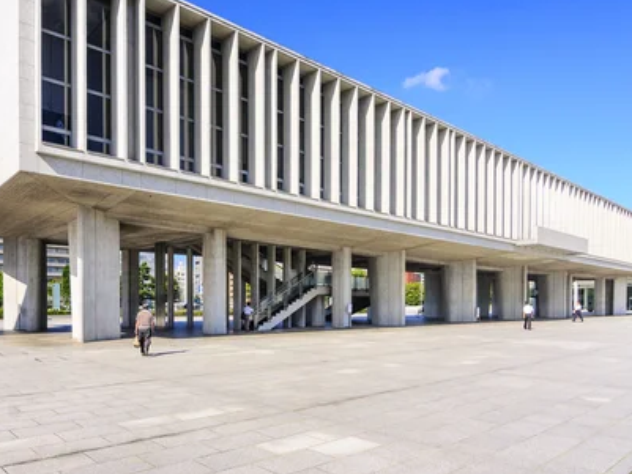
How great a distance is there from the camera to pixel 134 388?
36.6ft

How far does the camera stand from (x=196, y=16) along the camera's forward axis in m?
22.4

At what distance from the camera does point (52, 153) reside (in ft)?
56.4

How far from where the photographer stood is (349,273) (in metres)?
35.8

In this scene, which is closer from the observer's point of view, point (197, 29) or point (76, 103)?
point (76, 103)

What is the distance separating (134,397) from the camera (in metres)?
10.1

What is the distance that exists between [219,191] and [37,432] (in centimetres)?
1618

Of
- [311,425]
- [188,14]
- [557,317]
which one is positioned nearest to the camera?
[311,425]

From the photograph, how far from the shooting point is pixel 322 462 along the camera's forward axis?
6486mm

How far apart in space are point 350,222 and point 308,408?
21.3 meters

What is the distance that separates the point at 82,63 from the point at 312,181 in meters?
13.1

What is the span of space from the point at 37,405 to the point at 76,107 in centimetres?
1282

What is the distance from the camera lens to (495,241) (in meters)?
45.0

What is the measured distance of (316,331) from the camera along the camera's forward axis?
102ft

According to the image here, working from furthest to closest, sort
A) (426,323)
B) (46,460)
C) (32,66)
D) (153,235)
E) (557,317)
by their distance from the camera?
(557,317), (426,323), (153,235), (32,66), (46,460)

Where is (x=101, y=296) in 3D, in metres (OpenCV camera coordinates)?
(-9.25, 2.59, 21.89)

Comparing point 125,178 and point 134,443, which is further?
point 125,178

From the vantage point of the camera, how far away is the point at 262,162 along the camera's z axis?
82.4ft

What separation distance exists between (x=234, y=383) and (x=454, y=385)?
504cm

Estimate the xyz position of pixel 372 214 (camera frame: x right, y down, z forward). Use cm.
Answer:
(329, -133, 3136)

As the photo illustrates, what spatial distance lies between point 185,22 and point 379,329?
2154 cm

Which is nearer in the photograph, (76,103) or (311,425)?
(311,425)

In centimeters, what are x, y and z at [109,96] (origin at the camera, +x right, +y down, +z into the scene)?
(-849, -578, 2062)
